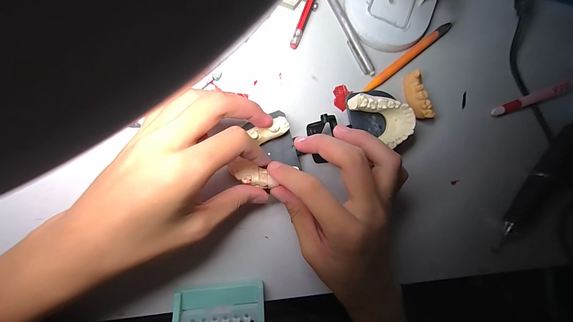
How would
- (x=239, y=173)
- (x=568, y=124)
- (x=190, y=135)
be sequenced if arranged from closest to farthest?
(x=190, y=135)
(x=239, y=173)
(x=568, y=124)

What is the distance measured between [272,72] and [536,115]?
0.315 meters

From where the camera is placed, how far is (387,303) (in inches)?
8.19

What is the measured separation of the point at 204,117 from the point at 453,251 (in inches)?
11.40

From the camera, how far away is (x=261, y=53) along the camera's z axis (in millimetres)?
242

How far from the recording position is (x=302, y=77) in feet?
0.816

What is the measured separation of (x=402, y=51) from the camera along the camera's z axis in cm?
26.0

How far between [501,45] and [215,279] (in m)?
0.387

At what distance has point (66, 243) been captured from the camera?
0.139 m

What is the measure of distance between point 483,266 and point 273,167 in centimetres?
25.7

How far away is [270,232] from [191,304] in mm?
92

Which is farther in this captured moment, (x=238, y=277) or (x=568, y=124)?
(x=568, y=124)

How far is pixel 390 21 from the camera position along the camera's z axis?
0.250 meters

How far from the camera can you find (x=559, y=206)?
0.284 metres

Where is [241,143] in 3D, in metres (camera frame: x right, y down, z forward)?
(-0.031, -0.012, 0.166)

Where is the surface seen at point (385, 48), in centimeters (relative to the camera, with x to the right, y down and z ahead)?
(10.3, -11.7, 25.4)

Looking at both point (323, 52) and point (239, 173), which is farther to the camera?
point (323, 52)

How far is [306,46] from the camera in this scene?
249 mm

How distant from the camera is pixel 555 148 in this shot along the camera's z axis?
0.277m

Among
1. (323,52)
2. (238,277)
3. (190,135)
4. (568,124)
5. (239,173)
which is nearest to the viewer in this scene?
(190,135)

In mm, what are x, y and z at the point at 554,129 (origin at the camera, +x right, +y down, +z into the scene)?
(310, -36, 284)

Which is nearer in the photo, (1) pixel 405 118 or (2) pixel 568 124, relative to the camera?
(1) pixel 405 118

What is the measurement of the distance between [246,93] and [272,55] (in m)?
0.047
